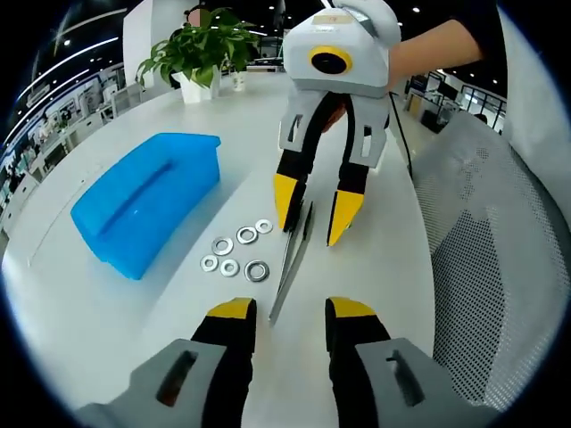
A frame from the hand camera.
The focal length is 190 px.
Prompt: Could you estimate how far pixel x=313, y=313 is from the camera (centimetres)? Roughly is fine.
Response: About 12 centimetres

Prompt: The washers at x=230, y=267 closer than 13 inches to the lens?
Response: Yes

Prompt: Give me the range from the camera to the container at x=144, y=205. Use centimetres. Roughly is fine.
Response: About 11 centimetres

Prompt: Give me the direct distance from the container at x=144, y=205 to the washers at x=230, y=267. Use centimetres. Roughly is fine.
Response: About 9 centimetres

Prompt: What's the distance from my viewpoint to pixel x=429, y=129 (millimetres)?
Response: About 3489 millimetres

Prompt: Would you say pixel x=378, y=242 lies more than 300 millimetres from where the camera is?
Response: No

